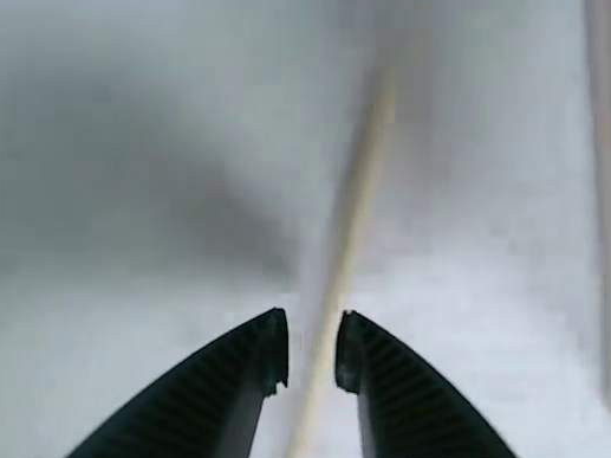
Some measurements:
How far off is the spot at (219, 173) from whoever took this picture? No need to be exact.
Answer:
16 centimetres, roughly.
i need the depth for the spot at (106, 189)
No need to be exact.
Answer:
Depth: 16 centimetres.
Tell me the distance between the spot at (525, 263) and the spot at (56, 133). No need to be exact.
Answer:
Estimated: 15 centimetres.
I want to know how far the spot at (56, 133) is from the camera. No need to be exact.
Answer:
Approximately 15 centimetres.
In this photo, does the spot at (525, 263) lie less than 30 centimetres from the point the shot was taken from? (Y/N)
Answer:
Y
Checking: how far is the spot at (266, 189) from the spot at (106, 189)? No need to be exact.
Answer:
Around 5 centimetres, point to point.
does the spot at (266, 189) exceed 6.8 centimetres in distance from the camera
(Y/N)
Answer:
Y
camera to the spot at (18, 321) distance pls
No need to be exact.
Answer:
Roughly 16 centimetres from the viewpoint.
